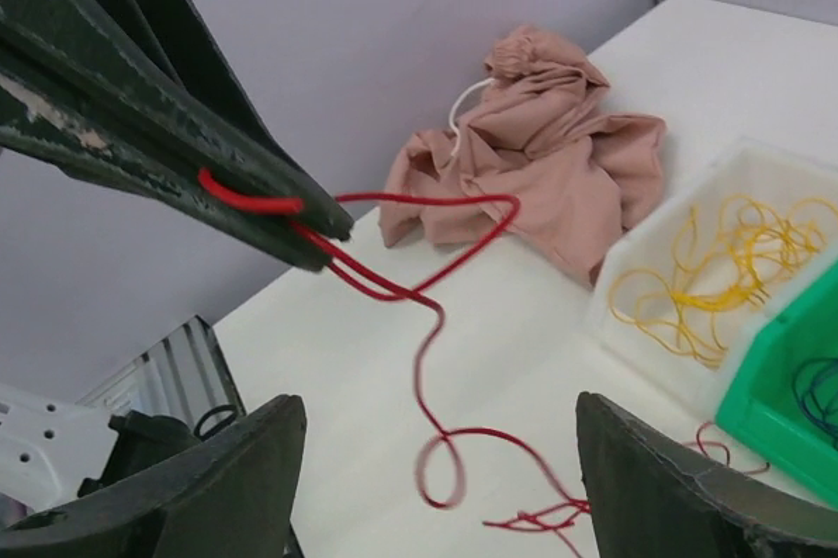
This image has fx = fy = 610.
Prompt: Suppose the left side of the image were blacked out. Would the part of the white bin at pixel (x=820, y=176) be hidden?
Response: No.

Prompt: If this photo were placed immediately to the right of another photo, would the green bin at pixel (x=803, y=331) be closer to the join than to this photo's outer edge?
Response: No.

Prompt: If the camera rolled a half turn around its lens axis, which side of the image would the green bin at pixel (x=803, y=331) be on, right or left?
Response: Left.

